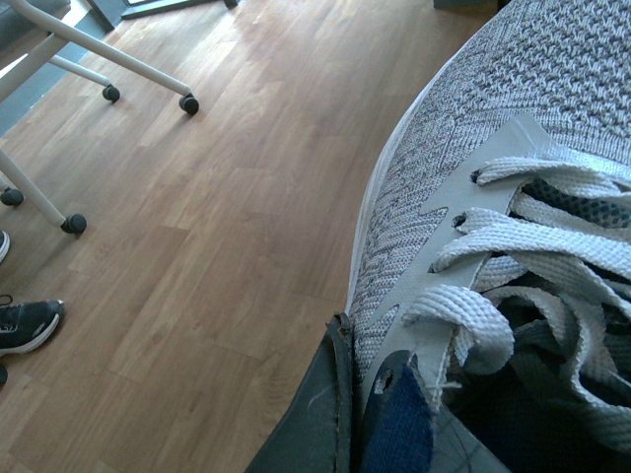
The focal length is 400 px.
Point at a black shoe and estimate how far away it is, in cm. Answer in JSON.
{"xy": [25, 325], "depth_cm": 85.9}
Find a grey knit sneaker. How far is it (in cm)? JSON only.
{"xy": [473, 168], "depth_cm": 9.9}
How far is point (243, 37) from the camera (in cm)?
143.3
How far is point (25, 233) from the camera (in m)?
1.192
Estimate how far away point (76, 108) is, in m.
1.642
